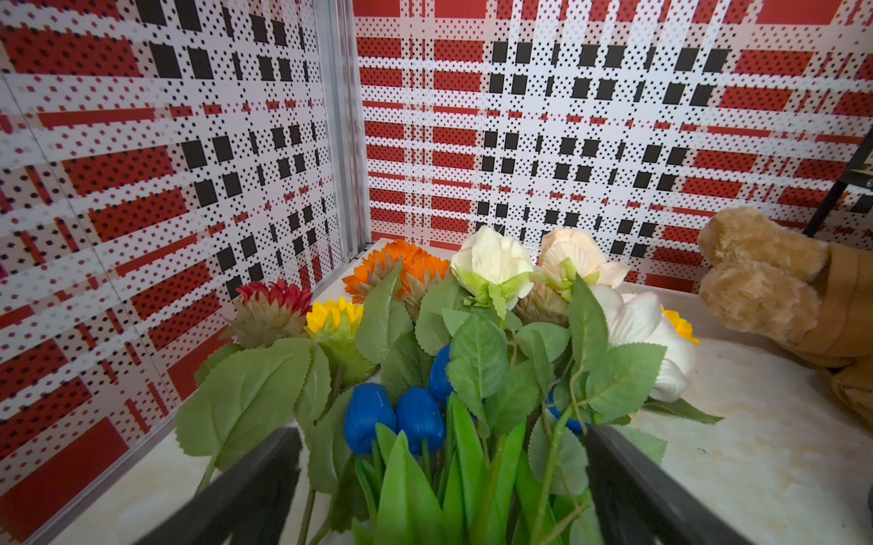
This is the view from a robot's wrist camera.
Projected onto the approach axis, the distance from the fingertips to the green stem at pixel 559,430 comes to 71 millimetres.
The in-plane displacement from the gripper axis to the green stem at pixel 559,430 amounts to 77 millimetres to the right and 89 millimetres down.
